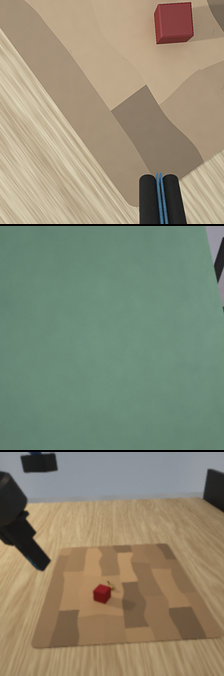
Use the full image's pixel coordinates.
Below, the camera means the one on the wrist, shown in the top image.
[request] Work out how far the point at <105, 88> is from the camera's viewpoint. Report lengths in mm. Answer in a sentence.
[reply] Relative to the camera, the point at <105, 88> sits at a depth of 252 mm.
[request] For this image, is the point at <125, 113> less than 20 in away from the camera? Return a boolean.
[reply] True
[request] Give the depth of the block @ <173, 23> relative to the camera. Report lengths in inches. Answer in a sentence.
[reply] The block @ <173, 23> is at a depth of 8.8 in.
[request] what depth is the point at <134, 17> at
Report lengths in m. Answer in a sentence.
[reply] The camera sees the point at <134, 17> at a depth of 0.250 m.
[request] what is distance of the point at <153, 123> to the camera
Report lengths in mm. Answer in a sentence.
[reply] Looking through the camera, the point at <153, 123> is about 253 mm away.
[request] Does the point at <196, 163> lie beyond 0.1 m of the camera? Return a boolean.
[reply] True
